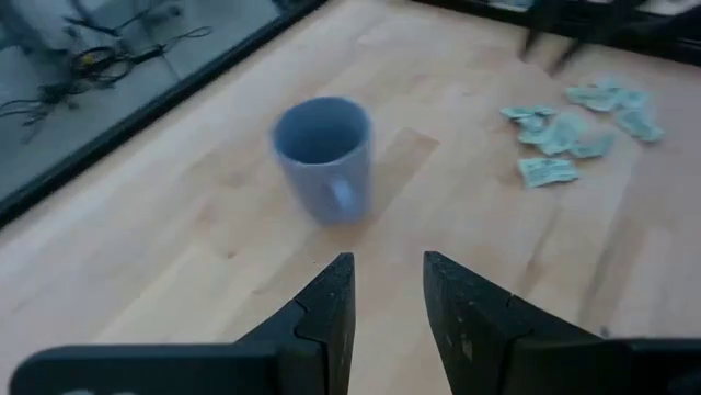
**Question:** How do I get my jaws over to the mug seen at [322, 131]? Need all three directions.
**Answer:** left: 2 inches; up: 0 inches; forward: 10 inches

